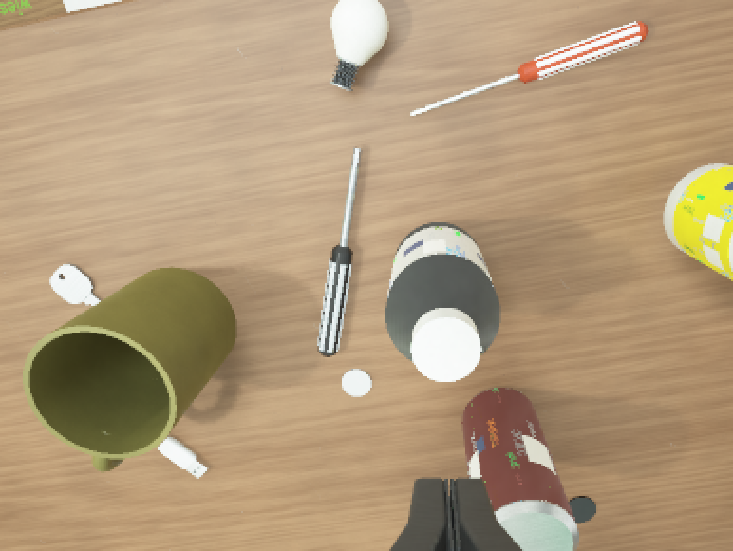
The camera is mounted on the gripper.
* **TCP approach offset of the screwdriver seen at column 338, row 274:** 20.7cm
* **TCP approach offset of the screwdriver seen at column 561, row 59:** 21.3cm
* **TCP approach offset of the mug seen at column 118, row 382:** 17.6cm
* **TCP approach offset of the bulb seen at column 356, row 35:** 19.6cm
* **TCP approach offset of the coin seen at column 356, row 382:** 21.6cm
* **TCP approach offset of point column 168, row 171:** 22.4cm
